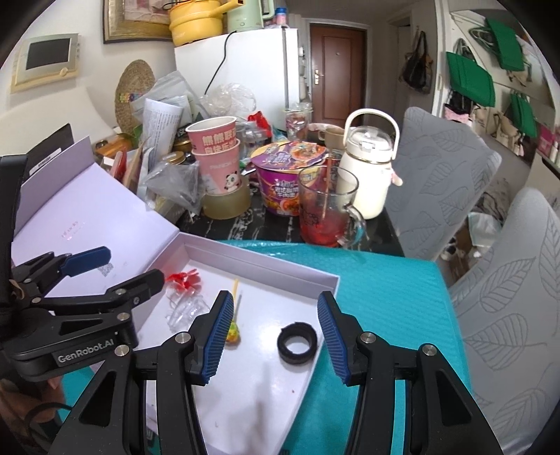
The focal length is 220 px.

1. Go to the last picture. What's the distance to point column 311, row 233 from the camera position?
Estimated at 32.7 centimetres.
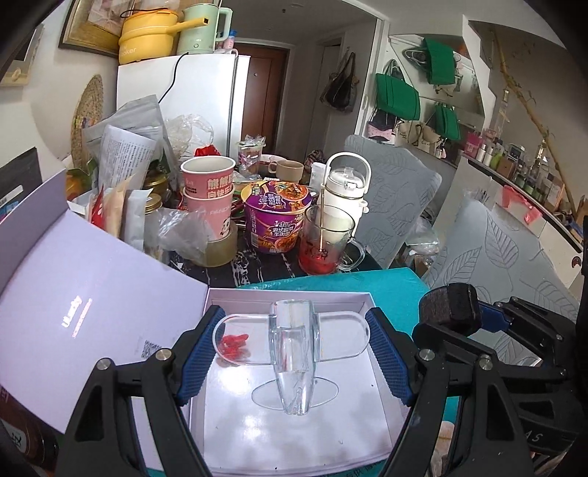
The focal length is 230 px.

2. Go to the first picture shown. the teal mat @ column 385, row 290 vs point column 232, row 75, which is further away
Point column 232, row 75.
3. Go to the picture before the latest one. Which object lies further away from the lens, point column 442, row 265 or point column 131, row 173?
Looks like point column 442, row 265.
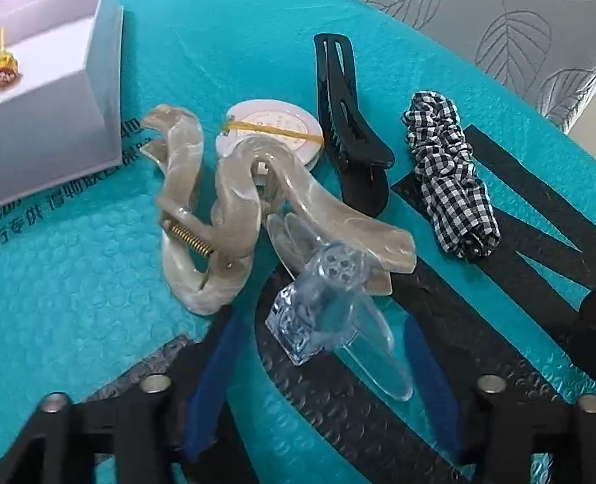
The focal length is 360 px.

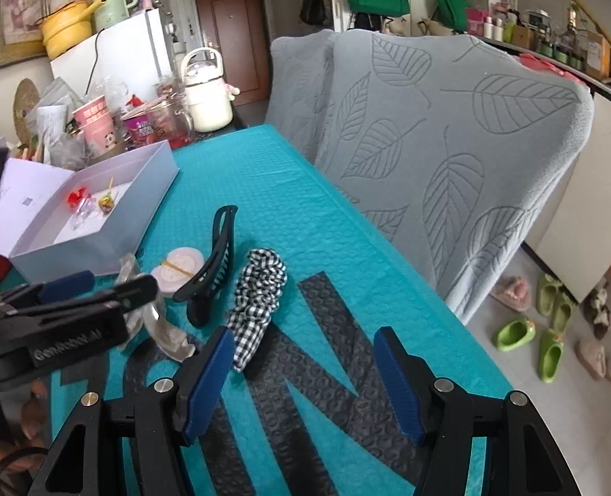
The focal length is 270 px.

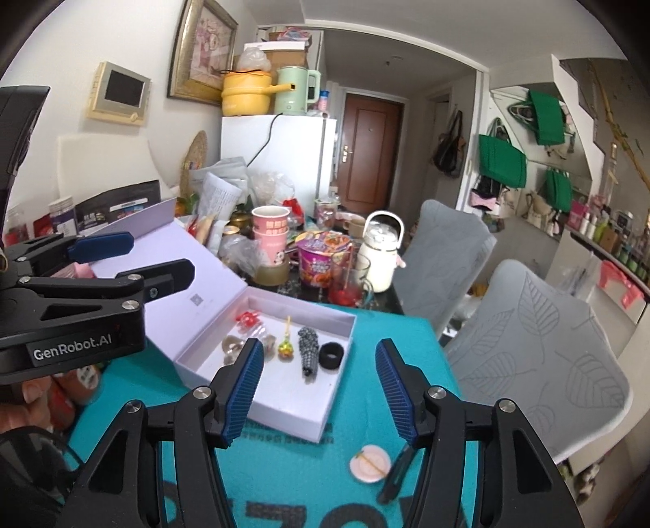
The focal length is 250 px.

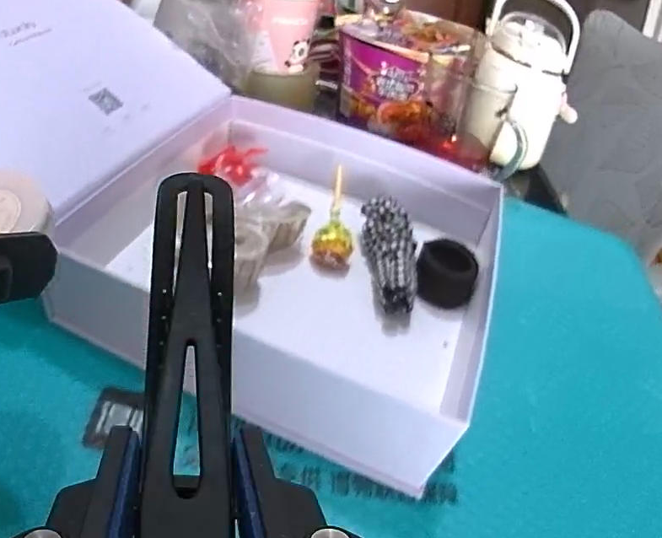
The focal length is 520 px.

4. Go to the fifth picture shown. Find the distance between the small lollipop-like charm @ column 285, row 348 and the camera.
It's 40.0 centimetres away.
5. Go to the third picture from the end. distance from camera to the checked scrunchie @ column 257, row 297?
18.5 centimetres or so.
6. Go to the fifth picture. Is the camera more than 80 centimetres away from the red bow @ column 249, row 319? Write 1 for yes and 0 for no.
0
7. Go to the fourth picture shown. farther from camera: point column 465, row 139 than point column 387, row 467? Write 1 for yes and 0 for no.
1
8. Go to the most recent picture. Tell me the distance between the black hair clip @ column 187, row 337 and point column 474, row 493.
About 18.7 centimetres.
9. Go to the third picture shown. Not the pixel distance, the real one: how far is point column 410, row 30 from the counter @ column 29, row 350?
It comes to 32.9 centimetres.
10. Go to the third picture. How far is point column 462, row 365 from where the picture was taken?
Depth: 8.2 centimetres.
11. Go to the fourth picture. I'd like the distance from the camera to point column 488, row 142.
24.4 centimetres from the camera.
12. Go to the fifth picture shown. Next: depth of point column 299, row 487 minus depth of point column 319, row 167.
-79.7 centimetres.
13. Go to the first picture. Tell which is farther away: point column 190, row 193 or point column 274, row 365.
It's point column 190, row 193.
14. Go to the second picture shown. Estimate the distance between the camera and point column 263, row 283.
37.2 centimetres.
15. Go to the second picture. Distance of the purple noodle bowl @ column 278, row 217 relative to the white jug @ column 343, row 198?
I'd say 13.8 centimetres.
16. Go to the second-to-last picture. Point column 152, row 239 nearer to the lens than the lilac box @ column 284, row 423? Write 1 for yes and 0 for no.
0
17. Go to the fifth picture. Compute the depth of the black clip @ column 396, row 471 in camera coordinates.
It's roughly 23.2 centimetres from the lens.
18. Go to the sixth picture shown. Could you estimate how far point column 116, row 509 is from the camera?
Looks like 8.0 centimetres.
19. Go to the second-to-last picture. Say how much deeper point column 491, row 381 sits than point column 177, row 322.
Around 5.5 centimetres deeper.
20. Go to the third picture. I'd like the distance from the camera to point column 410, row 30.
Around 24.9 centimetres.
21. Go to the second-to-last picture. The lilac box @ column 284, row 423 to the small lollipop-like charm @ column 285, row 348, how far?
Roughly 14.0 centimetres in a straight line.
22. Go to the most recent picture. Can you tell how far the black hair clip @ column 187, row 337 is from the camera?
Estimated at 12.1 centimetres.
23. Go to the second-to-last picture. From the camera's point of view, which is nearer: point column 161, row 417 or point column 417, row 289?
Point column 161, row 417 is closer.
